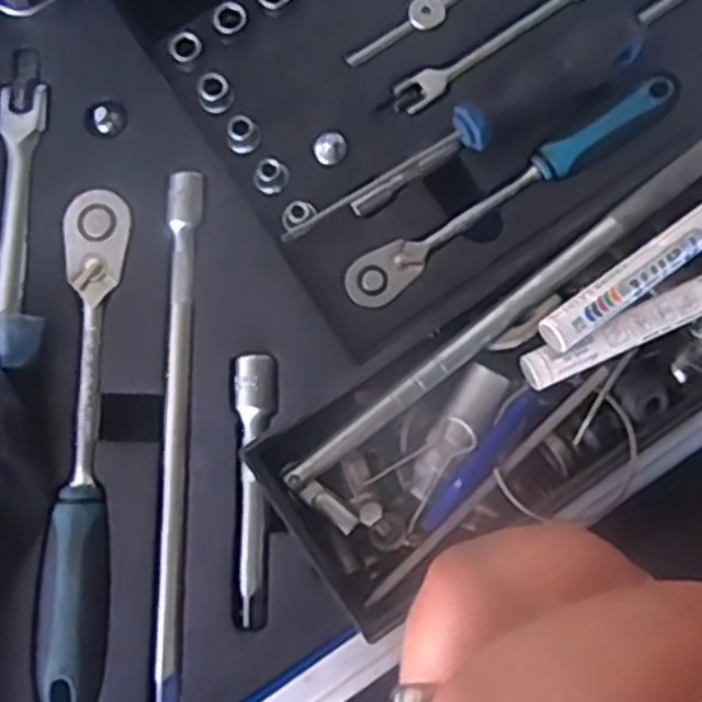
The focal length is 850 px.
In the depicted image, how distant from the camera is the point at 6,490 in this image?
0.381 metres

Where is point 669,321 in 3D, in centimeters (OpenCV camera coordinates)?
(12.6, -1.2, 34.3)

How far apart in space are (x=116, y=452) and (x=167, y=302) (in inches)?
2.94

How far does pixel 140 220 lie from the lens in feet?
1.336

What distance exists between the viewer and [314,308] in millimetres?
400

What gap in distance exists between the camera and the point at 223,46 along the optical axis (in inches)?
16.24

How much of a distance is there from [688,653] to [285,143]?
348 mm

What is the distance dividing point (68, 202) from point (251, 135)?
9.5 cm

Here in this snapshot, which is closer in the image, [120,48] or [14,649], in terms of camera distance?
[14,649]

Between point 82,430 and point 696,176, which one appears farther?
point 82,430

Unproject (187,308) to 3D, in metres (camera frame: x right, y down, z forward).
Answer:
(-0.079, -0.020, 0.404)

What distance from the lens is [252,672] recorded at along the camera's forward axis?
382mm

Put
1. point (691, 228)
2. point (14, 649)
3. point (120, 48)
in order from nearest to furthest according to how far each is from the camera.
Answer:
1. point (691, 228)
2. point (14, 649)
3. point (120, 48)

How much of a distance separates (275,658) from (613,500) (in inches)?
6.40

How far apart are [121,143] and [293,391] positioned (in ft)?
0.492

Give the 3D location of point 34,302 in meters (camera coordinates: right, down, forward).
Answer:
(-0.150, -0.023, 0.395)

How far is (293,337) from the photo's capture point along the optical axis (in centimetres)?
39.9

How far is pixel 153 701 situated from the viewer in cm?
38.1

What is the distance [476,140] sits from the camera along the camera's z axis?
15.78 inches

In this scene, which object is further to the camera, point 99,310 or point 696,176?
point 99,310

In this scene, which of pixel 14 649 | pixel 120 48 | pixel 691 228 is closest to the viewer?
pixel 691 228

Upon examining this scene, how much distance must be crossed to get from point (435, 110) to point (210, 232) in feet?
0.418

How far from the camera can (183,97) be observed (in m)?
0.417
